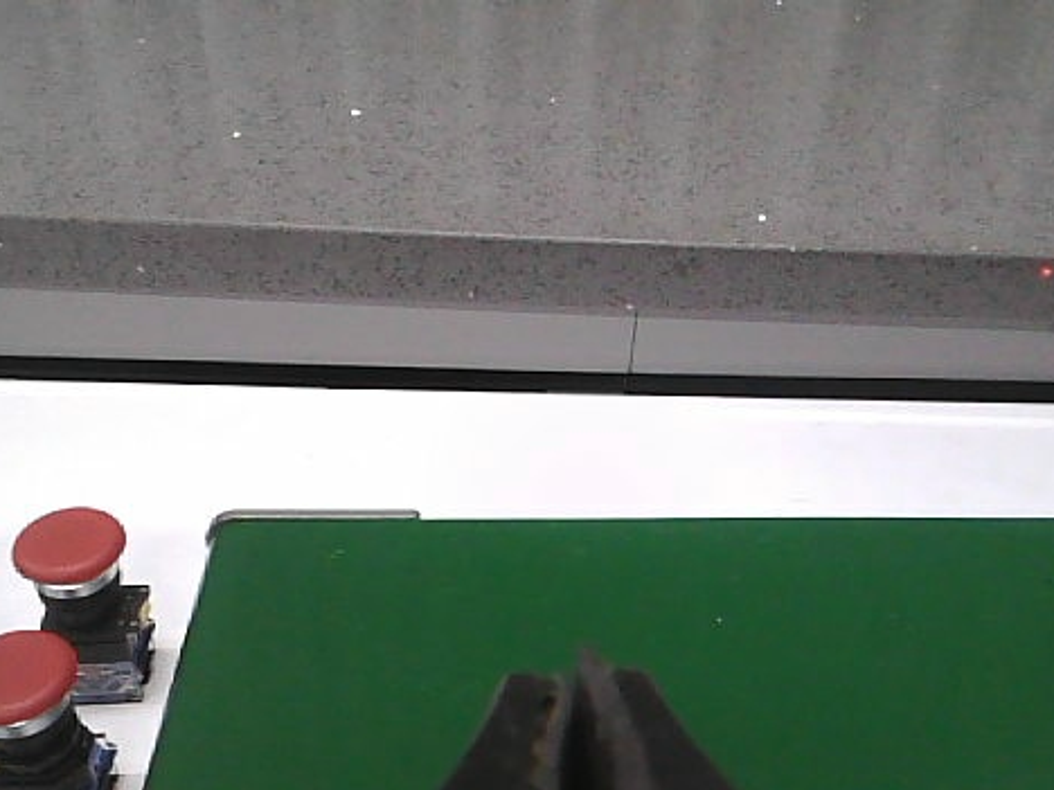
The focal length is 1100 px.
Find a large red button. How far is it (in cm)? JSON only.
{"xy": [73, 545], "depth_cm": 40.0}
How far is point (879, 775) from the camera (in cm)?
34.9
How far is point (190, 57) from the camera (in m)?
0.715
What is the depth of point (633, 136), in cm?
66.2
